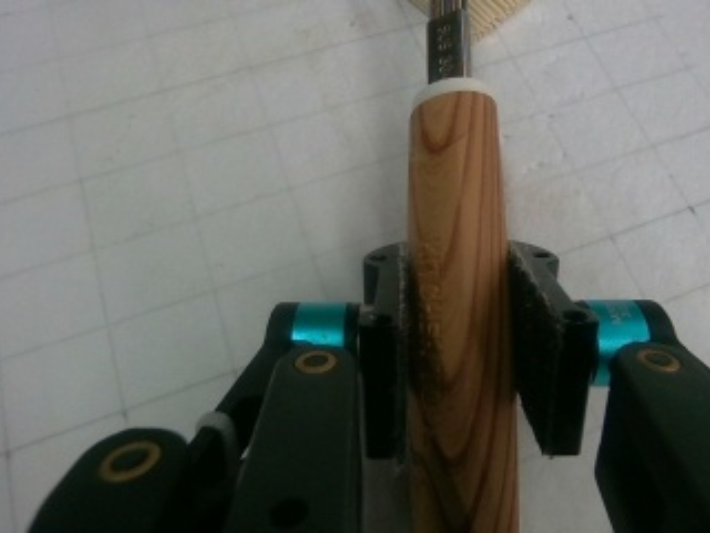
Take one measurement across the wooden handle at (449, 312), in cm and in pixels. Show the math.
True size ≈ 1.6 cm
Opposite edges: (413, 312), (506, 312)
Apparent size = 506 - 413 = 93 px
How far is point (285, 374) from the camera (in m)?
0.06
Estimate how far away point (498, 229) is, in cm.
8.6
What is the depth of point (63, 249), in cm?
11.5
